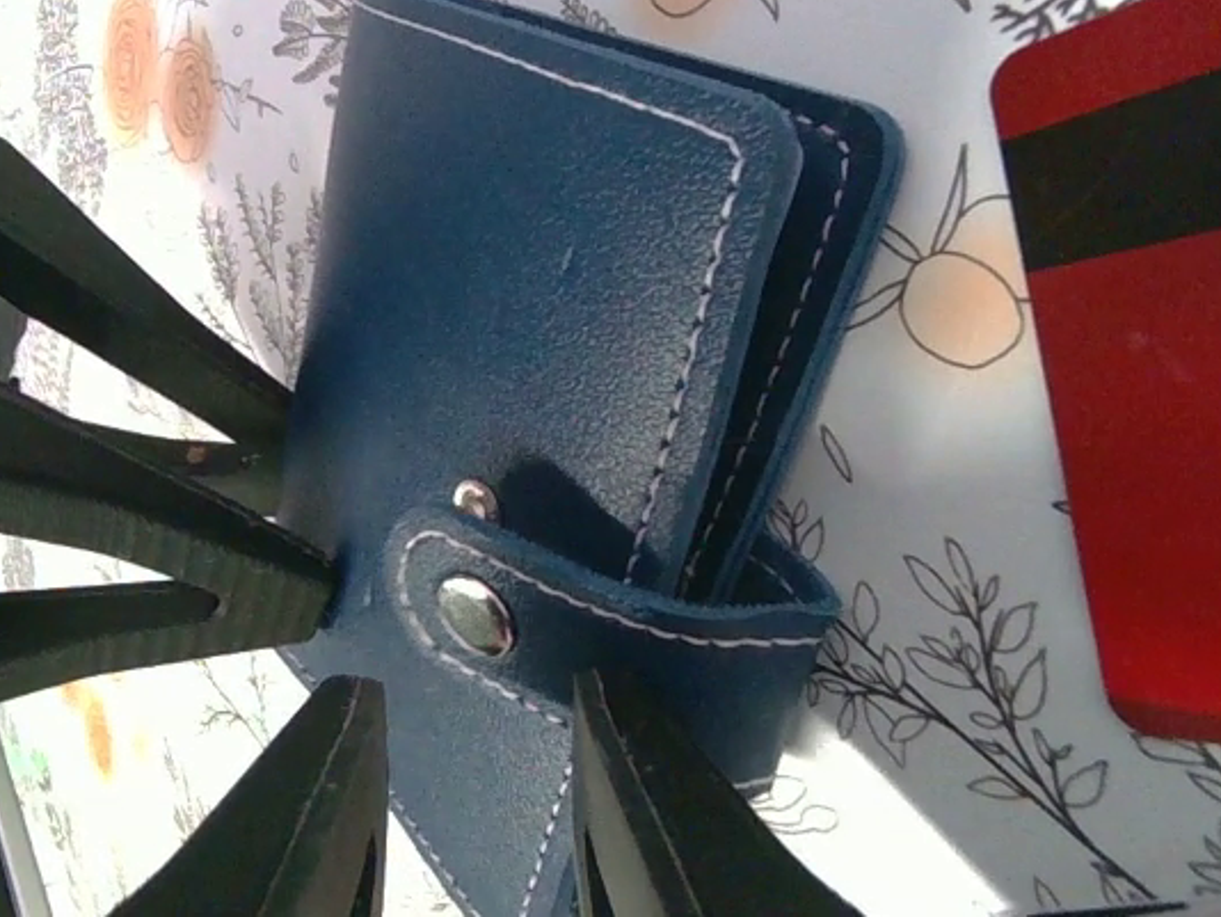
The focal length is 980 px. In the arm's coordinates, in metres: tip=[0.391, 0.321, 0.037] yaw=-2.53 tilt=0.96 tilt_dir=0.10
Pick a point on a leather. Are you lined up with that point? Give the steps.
Leather: pixel (607, 202)
Going straight down, the gripper lands at: (538, 712)
Error right in the image ≈ 0.007 m
Error up in the image ≈ 0.050 m
Image right, in the arm's axes = (cos(yaw), sin(yaw)) = (cos(-2.53), sin(-2.53)) = (-0.819, -0.574)
Image up, in the arm's axes = (-sin(yaw), cos(yaw)) = (0.574, -0.819)
Move = error right × image right + error up × image up = 0.007 × (-0.819, -0.574) + 0.050 × (0.574, -0.819) = (0.023, -0.045) m
New position = tip + move = (0.391, 0.321) + (0.023, -0.045) = (0.414, 0.276) m
Length of the move = √(0.023² + (-0.045)²) = 0.051 m
Lined up (within 0.02 m)? 0.051 ≥ 0.02, so no
